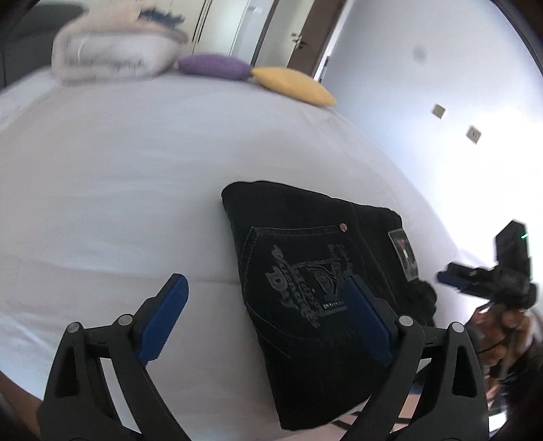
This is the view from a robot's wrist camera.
distance from the surface at (x=311, y=366) to the surface at (x=317, y=174) is roughly 14.5 inches
The surface at (x=393, y=87) and the surface at (x=165, y=334) sit about 93.8 inches from each other.
From where the picture was taken, the surface at (x=165, y=334) is about 2.9 inches away.
Seen from the camera, the surface at (x=273, y=55) lies at a depth of 97.7 inches.
The surface at (x=371, y=99) lies at roughly 71.4 inches from the camera.
Looking at the surface at (x=311, y=366) and the surface at (x=393, y=87), the one further back is the surface at (x=393, y=87).
